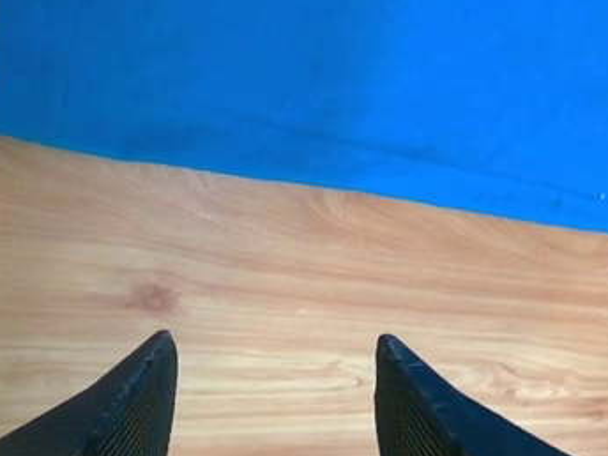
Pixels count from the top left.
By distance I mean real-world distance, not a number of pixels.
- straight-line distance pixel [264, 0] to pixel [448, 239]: 0.117m
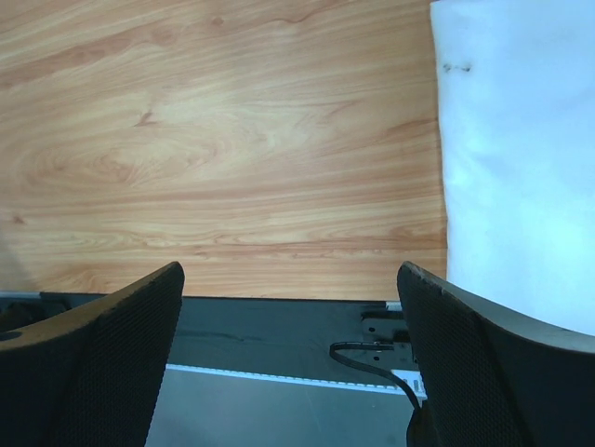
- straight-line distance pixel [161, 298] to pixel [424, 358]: 0.092m
